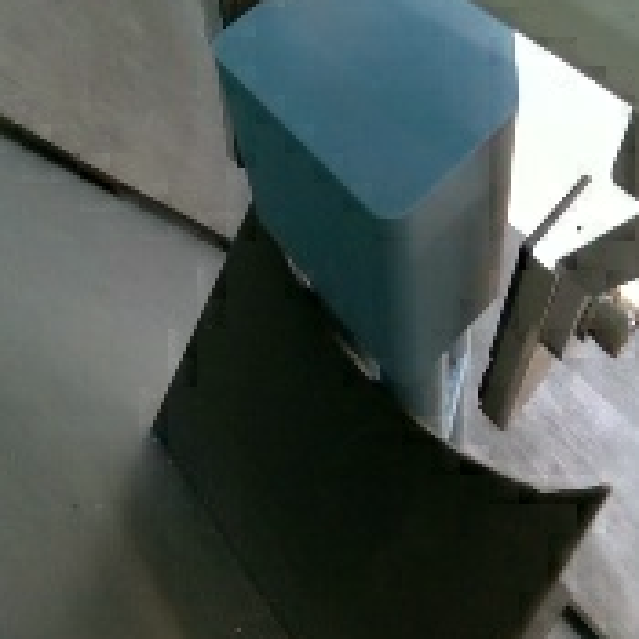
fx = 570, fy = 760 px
The range from the camera to point (348, 45) is 0.123 metres.
The range from the camera to point (129, 315) is 0.252 metres.
The range from the camera to point (27, 235) is 0.248 metres.
